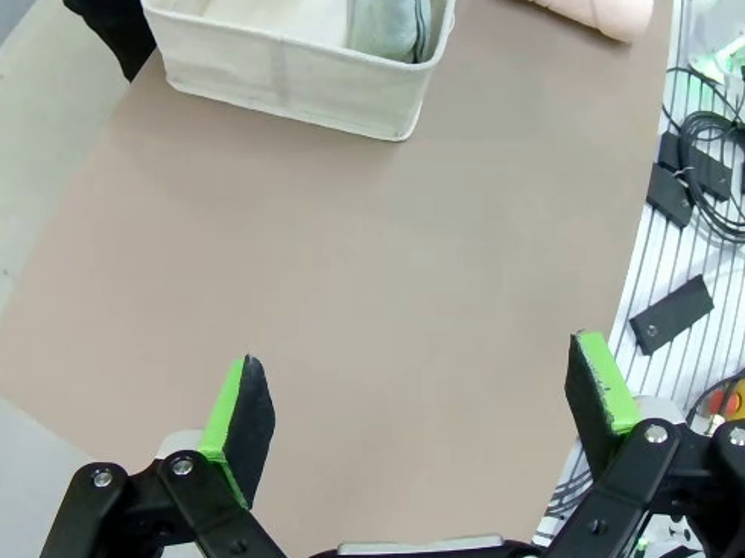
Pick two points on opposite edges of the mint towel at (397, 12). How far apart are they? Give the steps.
True size ≈ 7.4 cm
Edges: (350, 9), (429, 14)
Size in the image = √((429 - 350)² + (14 - 9)²) = 79 px
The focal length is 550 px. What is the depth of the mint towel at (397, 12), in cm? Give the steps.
Distance from the camera = focal length · true size / size in the image = 550 · 7.4 / 79 = 51.5 cm
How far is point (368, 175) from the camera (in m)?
0.57
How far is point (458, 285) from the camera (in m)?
0.55
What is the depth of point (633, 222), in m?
0.59
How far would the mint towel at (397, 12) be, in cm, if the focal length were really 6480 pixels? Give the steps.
Distance from the camera = focal length · true size / size in the image = 6480 · 7.4 / 79 = 607.0 cm
